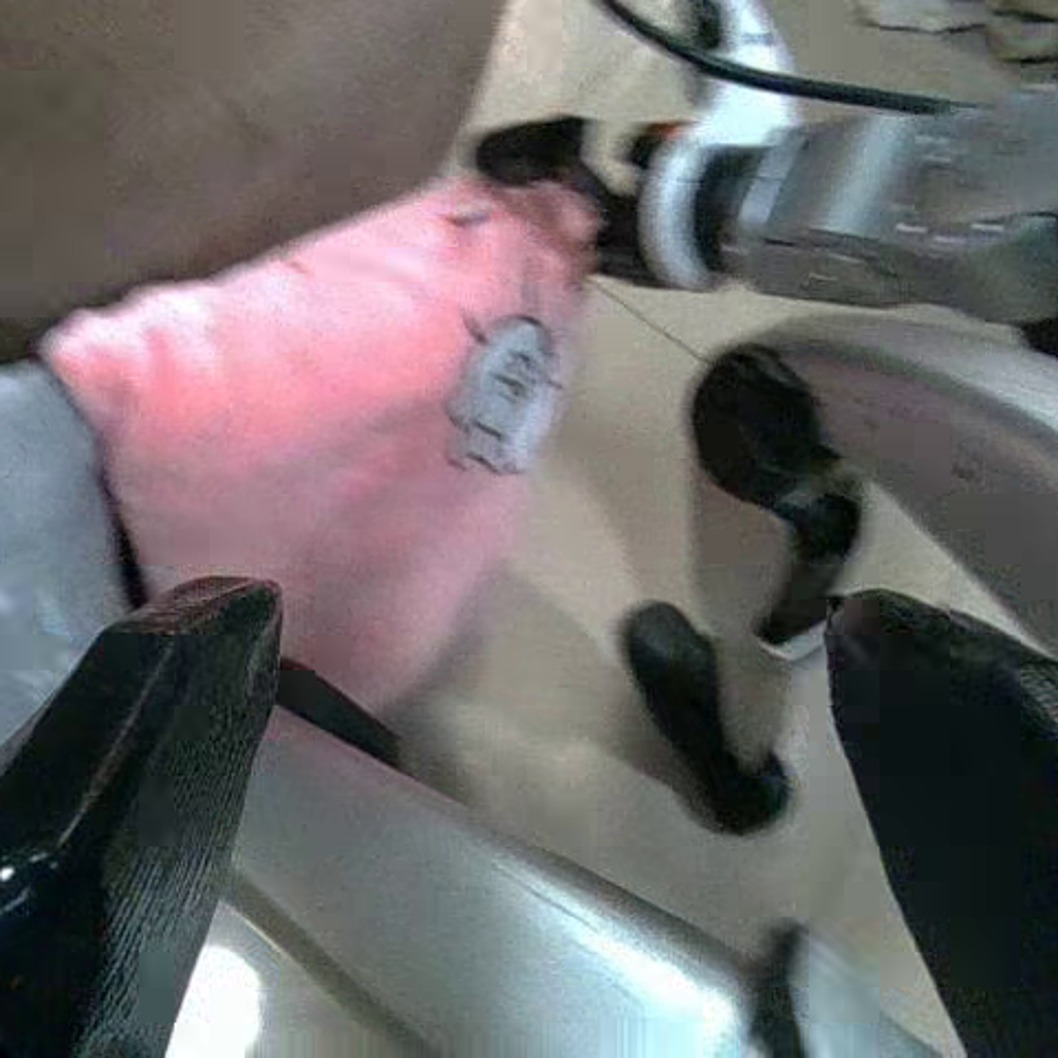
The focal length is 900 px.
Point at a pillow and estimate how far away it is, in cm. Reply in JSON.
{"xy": [320, 417], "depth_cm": 36.3}
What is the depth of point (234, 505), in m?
0.369
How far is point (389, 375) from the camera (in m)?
0.376
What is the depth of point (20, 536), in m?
0.303
